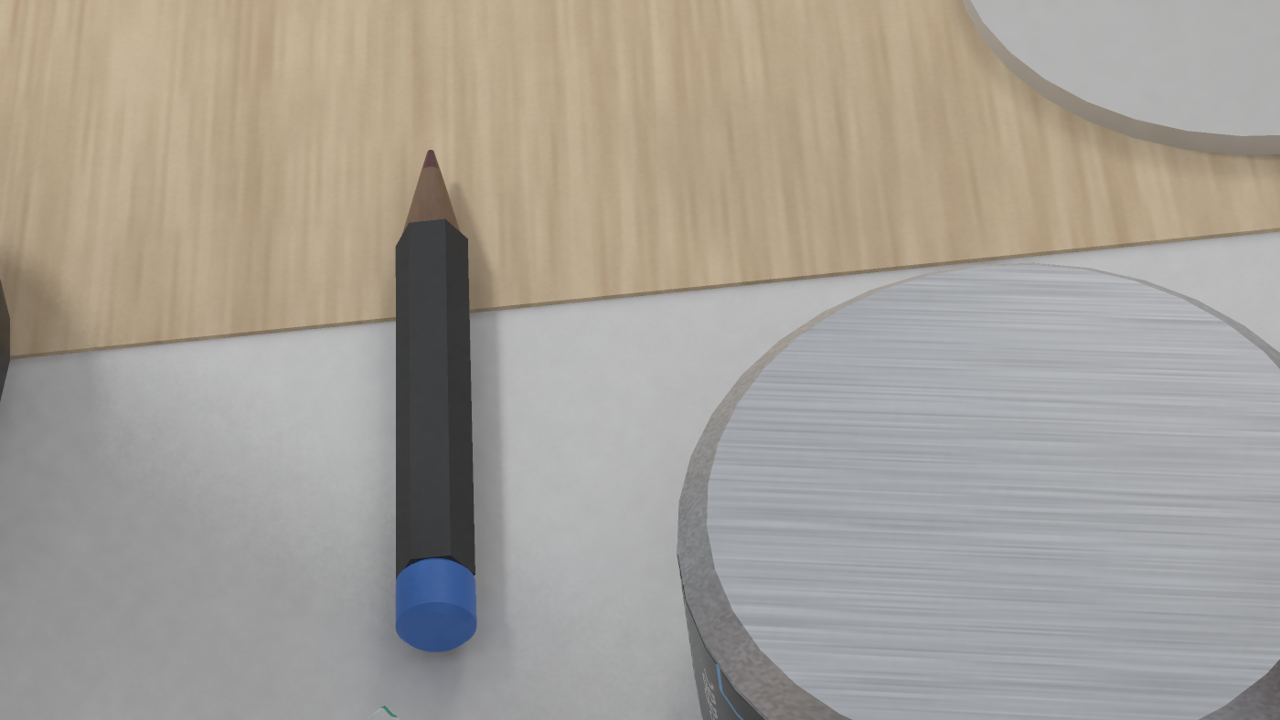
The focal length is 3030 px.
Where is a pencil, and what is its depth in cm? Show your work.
Pixel: (433, 425)
Edges: (396, 401), (471, 401)
Size in pixels = 471 - 396 = 75 px
Actual size ≈ 1.1 cm
Depth = focal length * actual size / size in pixels = 3030 * 1.1 / 75 = 44.4 cm
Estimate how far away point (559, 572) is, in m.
0.41
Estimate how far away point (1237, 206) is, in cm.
44.6
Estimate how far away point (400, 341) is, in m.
0.43
